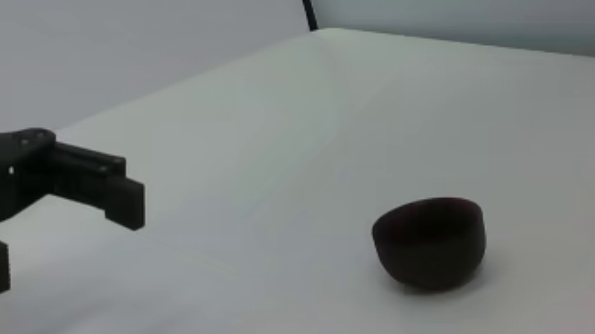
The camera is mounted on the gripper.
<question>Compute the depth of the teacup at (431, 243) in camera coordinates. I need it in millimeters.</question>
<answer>Around 470 millimetres</answer>
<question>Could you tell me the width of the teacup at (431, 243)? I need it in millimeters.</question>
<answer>Around 48 millimetres</answer>
